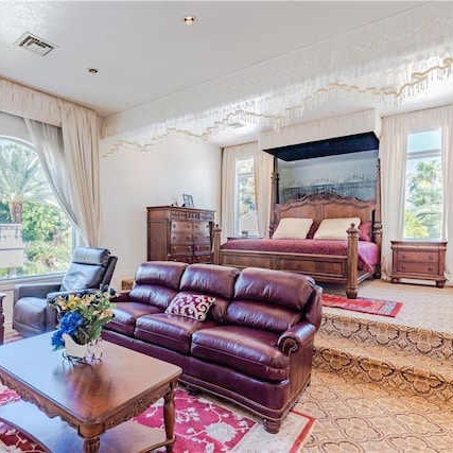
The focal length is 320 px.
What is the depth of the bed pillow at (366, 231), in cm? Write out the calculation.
Opposite edges: (366, 221), (366, 241)
Real size ~ 35.8 cm
Size in pixels = 241 - 221 = 20 px
Depth = focal length * real size / size in pixels = 320 * 35.8 / 20 = 572.8 cm
